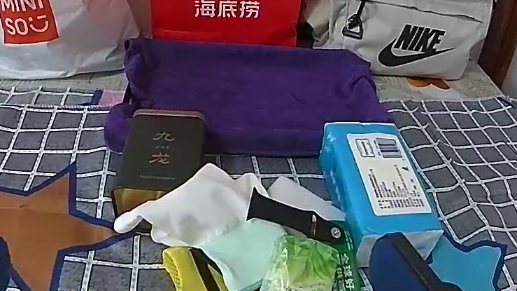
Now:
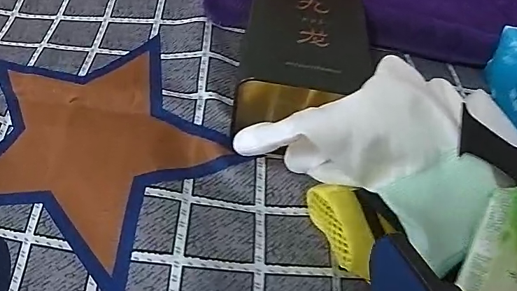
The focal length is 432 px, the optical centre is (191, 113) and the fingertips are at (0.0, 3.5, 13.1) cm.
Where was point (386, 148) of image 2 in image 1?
[196, 221]
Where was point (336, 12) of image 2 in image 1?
[179, 139]
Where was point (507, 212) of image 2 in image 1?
[280, 251]
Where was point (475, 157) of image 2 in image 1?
[264, 220]
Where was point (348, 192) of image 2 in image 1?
[185, 250]
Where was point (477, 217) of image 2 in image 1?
[270, 257]
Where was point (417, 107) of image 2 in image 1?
[218, 194]
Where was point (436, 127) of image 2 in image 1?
[233, 205]
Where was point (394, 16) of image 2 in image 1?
[240, 132]
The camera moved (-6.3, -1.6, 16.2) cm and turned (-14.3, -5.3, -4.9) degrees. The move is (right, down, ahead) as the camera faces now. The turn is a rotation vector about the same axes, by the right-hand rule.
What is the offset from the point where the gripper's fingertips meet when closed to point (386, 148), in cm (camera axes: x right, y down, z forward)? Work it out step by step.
Same point in image 1: (196, 221)
Lens distortion: too large to triangulate
Estimated depth: about 19.3 cm
Right of the camera: about 9.4 cm
Down from the camera: about 1.7 cm
From the fingertips = (right, down, depth) - fingertips = (9.4, 1.7, 19.3) - (0.0, 3.5, 13.1) = (9.4, -1.8, 6.2) cm
Would the fingertips close on that exact spot? no
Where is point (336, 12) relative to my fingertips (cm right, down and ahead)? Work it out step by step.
Same point in image 1: (179, 139)
Lens distortion: too large to triangulate
Estimated depth: about 26.1 cm
Right of the camera: about 9.3 cm
Down from the camera: about -6.5 cm
From the fingertips = (right, down, depth) - fingertips = (9.3, -6.5, 26.1) - (0.0, 3.5, 13.1) = (9.3, -10.0, 13.0) cm
Would the fingertips close on that exact spot? no
